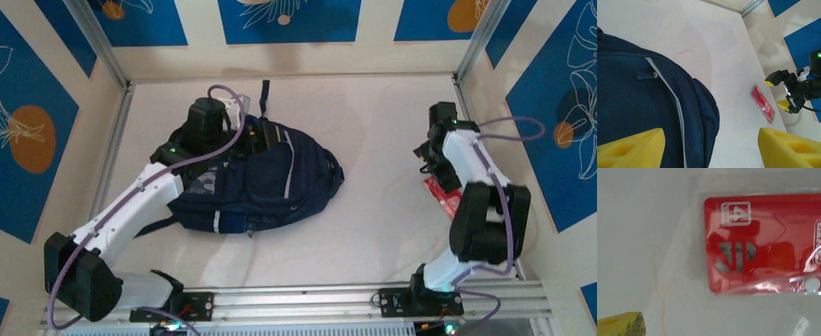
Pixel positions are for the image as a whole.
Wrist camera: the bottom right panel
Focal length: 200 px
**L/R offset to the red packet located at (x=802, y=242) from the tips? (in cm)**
right: 5.0 centimetres

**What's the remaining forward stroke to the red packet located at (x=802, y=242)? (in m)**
approximately 0.073 metres

